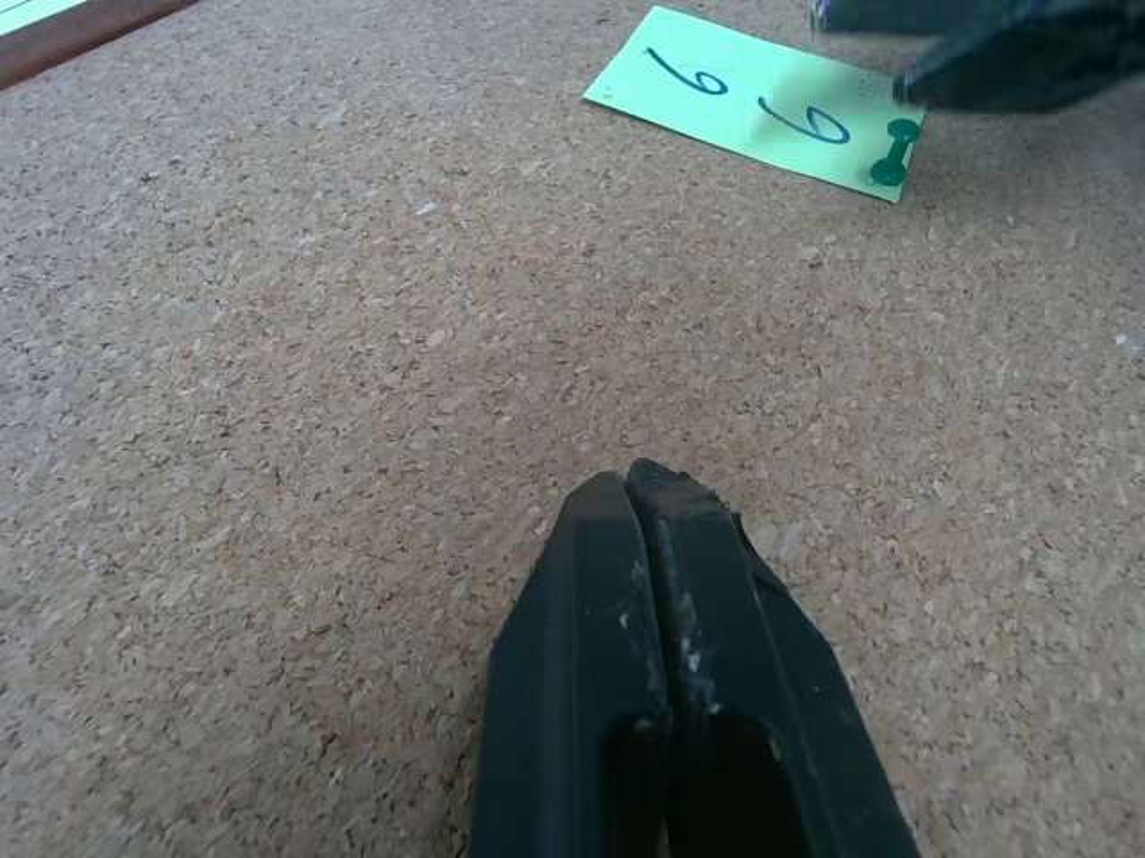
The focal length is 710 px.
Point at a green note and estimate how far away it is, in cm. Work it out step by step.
Pixel: (797, 111)
Edges: (618, 55), (891, 140)
Span in pixels = √((891 − 618)² + (140 − 55)²) = 286 px
Physical span ≈ 7.2 cm
Depth = focal length × physical span ÷ span in pixels = 710 × 7.2 ÷ 286 = 17.9 cm
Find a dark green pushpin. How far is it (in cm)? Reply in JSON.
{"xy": [888, 170], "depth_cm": 15.7}
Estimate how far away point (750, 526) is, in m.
0.105
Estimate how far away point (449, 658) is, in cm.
9.2
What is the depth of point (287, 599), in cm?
9.6
